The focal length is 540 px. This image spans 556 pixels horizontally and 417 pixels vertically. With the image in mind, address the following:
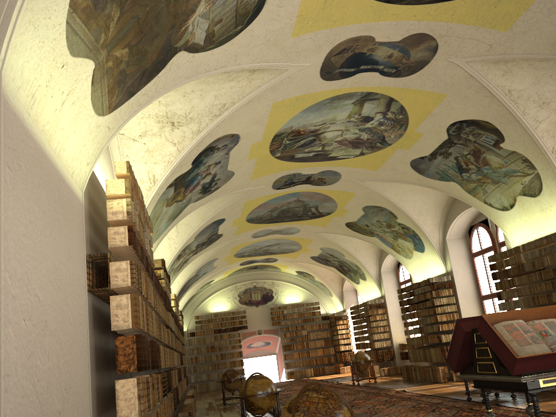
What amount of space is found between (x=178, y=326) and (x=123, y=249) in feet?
57.1

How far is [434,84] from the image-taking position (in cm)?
1239

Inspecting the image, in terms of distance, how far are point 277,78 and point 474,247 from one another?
42.3 feet

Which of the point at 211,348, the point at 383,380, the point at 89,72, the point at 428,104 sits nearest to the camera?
the point at 89,72

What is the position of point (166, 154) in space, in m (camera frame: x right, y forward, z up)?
(-2.35, 11.46, 1.14)

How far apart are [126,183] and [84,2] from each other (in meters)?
3.03

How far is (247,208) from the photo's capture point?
20.6 meters

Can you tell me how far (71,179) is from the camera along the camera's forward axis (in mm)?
6497

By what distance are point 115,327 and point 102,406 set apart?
1.38 metres

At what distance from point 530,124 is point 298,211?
37.9 feet

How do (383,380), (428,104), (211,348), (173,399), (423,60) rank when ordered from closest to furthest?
(423,60)
(428,104)
(173,399)
(383,380)
(211,348)

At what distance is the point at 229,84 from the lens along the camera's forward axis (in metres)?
10.6

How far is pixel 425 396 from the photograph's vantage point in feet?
52.3

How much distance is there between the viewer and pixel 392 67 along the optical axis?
1174cm

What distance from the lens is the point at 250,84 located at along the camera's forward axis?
1084 centimetres

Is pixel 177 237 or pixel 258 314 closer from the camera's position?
pixel 177 237

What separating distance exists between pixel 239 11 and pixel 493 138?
8.58 metres

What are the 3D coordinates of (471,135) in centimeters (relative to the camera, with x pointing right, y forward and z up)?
(512, 1418, 192)

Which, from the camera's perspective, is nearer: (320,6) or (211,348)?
(320,6)

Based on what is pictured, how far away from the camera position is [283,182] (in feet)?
61.1

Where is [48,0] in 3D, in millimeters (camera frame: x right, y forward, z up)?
(-1943, 4609, 1756)

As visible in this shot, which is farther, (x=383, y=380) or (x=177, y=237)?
(x=383, y=380)

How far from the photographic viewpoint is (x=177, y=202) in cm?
1407
